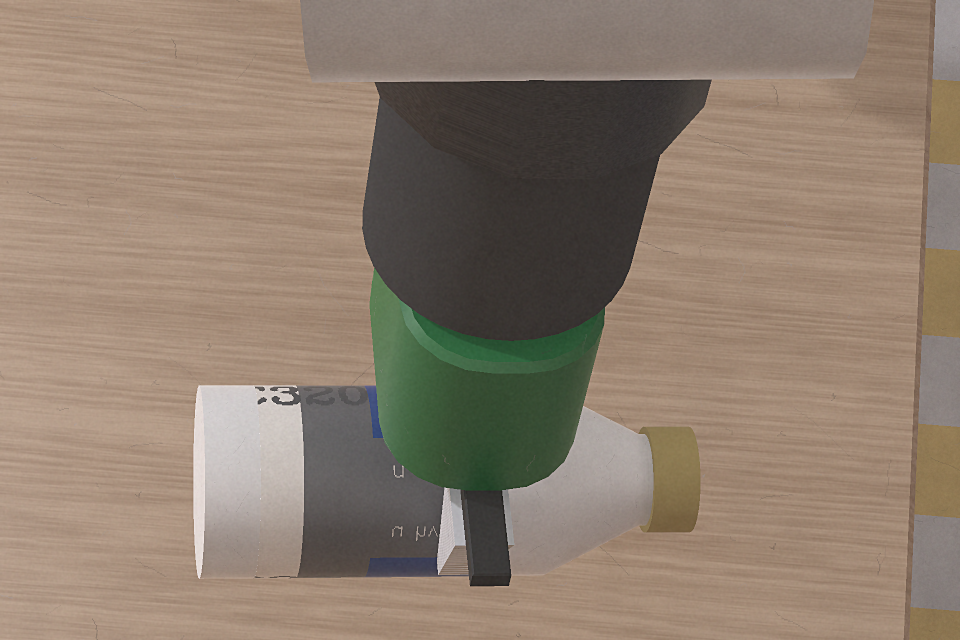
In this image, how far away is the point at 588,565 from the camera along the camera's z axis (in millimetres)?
992

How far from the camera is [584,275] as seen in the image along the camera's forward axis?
0.751 meters

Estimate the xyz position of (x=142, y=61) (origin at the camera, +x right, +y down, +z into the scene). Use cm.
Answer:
(-11.4, -8.7, 105.6)

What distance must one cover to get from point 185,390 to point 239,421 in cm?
17.0

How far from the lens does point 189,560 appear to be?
3.260 ft

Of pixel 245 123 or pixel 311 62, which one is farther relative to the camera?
pixel 245 123

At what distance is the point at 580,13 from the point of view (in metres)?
0.641

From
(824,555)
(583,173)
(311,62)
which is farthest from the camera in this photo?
(824,555)

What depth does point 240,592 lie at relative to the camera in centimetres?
99.0

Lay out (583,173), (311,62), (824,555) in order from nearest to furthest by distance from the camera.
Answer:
(311,62), (583,173), (824,555)

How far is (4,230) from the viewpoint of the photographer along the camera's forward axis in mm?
1034

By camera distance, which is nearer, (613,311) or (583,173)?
(583,173)

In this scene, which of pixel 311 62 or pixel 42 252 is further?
pixel 42 252

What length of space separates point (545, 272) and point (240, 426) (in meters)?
0.136

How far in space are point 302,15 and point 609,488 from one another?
10.12 inches

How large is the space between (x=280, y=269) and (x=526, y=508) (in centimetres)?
20.5

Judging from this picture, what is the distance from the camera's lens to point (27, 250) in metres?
1.032

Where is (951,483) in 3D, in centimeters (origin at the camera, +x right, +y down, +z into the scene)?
(27.1, 9.4, 179.4)

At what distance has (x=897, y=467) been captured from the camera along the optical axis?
1003 millimetres

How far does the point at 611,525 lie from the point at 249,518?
0.102m

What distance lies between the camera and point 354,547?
33.49 inches

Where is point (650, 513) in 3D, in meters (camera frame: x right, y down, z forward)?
(0.048, 0.054, 0.874)

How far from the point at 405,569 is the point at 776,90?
0.876 ft
